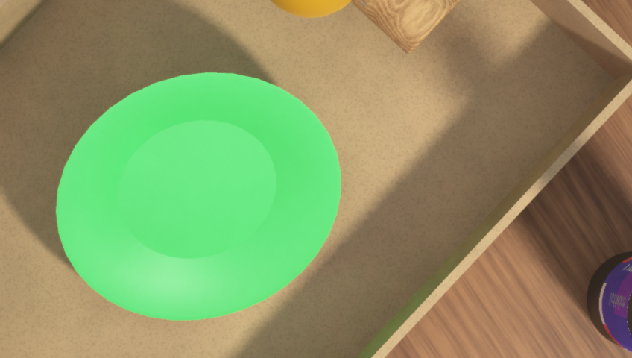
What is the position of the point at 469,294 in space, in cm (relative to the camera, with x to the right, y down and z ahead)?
(9.5, 7.1, 88.4)

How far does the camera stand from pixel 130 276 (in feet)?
2.802

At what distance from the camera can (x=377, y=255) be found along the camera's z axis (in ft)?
2.891

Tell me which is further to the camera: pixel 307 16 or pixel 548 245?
pixel 548 245

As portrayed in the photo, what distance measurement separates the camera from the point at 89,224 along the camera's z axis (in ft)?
2.719

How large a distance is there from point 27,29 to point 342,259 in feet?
0.792

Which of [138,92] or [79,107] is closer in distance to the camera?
[138,92]

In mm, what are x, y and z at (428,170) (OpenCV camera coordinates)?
(70, -5, 882)

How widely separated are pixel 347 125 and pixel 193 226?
0.114 m

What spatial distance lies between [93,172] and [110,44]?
106mm

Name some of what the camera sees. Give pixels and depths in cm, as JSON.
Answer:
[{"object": "plate", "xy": [198, 196], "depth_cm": 84.7}]

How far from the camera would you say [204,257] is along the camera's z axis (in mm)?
870

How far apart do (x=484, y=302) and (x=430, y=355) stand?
47 millimetres

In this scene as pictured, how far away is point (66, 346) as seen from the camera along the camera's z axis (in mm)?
880

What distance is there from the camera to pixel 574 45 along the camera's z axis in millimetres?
883

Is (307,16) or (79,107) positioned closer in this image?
(307,16)

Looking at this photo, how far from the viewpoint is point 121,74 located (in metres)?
0.883

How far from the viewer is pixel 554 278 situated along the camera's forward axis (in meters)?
0.884
